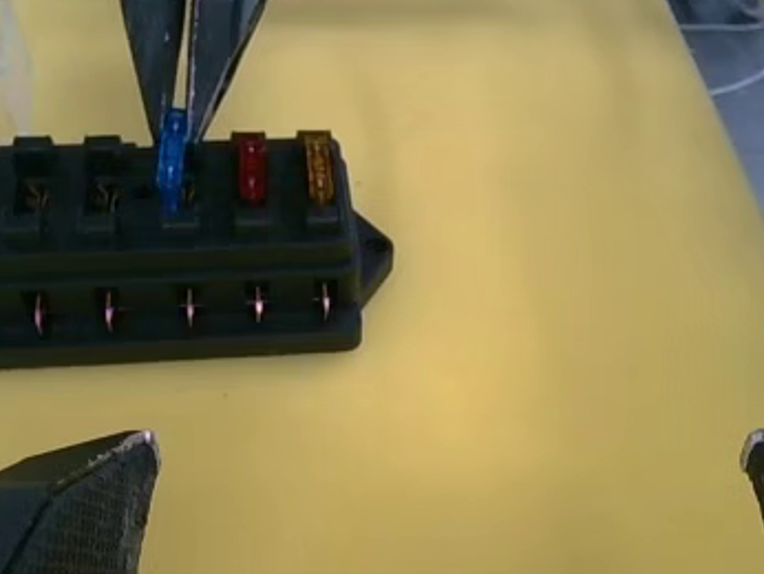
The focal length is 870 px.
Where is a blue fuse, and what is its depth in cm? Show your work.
Position in the image: (177, 122)
Opposite edges: (166, 213), (175, 109)
Apparent span = sqrt((175 - 166)**2 + (213 - 109)**2) = 104 px
Physical span ~ 2.1 cm
Depth = focal length * physical span / apparent span = 870 * 2.1 / 104 = 17.6 cm
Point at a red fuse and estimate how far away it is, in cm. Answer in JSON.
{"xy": [250, 144], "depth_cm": 18.1}
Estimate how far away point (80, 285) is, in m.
0.178
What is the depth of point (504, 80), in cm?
26.2
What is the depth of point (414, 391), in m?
0.196
